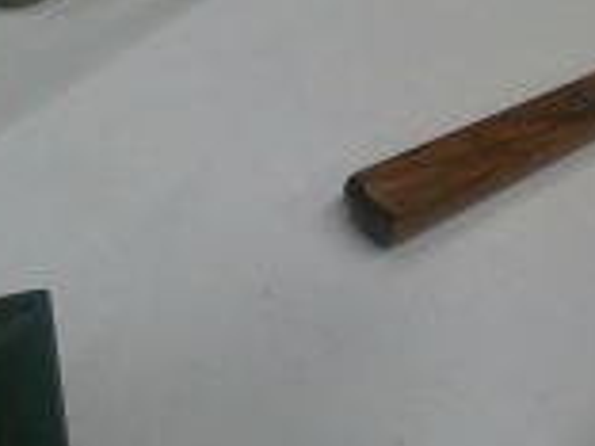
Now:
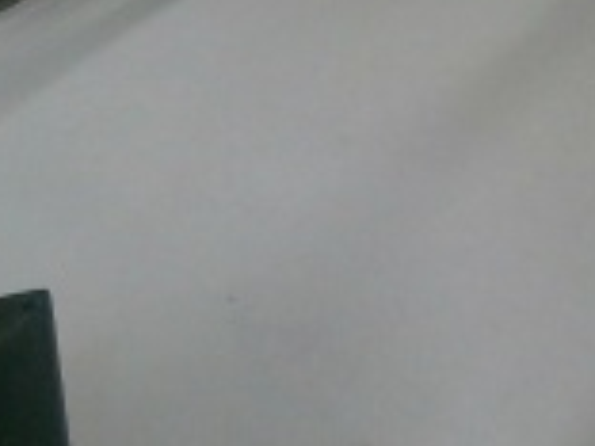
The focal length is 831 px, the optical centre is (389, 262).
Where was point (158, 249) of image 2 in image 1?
[189, 243]
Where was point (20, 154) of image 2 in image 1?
[53, 146]
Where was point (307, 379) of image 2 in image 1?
[337, 375]
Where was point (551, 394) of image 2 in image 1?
[581, 395]
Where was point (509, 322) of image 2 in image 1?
[539, 322]
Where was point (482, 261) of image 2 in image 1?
[512, 260]
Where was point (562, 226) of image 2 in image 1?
[592, 227]
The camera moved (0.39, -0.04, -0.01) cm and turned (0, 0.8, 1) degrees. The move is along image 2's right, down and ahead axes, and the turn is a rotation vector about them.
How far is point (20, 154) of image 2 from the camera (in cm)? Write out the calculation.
In image 1: (53, 146)
Lens distortion: small
Corrected for the turn = (53, 146) rotated by (0, -0.8, -1) degrees = (37, 151)
Shift in x = 37 - 20 = 17 px
Pixels from centre = 37 - 389 = -352 px
Depth = (focal length × move right - pixels from centre × move ahead) / shift = (831 × 0.39 - (-352) × (-0.01)) / 17 = (324.09 - 3.52) / 17 = 320.57 / 17 = 18.9 cm
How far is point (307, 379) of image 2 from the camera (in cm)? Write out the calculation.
In image 1: (337, 375)
Lens distortion: small
Corrected for the turn = (337, 375) rotated by (0, -0.8, -1) degrees = (327, 376)
Shift in x = 327 - 307 = 20 px
Pixels from centre = 327 - 389 = -62 px
Depth = (focal length × move right - pixels from centre × move ahead) / shift = (831 × 0.39 - (-62) × (-0.01)) / 20 = (324.09 - 0.62) / 20 = 323.47 / 20 = 16.2 cm
